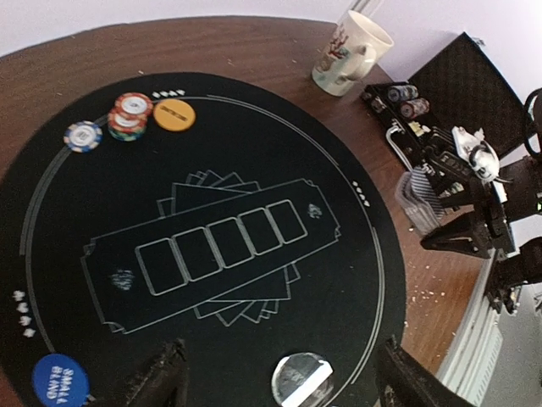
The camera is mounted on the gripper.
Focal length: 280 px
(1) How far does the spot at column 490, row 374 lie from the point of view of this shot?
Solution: 36.1 cm.
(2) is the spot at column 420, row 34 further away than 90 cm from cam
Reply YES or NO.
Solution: NO.
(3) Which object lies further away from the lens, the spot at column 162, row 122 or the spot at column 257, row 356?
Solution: The spot at column 162, row 122.
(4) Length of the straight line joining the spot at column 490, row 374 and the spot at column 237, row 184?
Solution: 54.2 cm.
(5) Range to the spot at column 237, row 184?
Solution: 30.4 cm.
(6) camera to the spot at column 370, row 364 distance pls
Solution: 27.8 cm.
